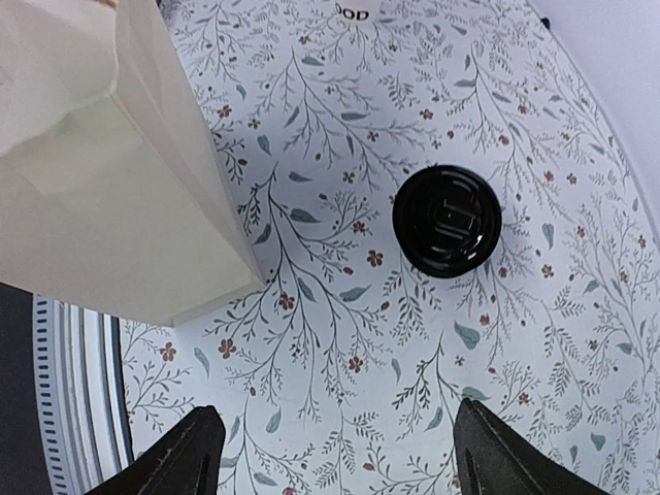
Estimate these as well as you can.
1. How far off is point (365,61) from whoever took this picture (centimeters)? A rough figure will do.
43
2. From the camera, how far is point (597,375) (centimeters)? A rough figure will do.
31
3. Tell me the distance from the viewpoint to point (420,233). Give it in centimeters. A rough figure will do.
29
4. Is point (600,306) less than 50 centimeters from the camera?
yes
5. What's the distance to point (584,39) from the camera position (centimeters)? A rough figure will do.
43
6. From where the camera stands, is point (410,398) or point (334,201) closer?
point (410,398)
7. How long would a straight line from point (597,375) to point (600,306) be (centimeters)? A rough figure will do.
8
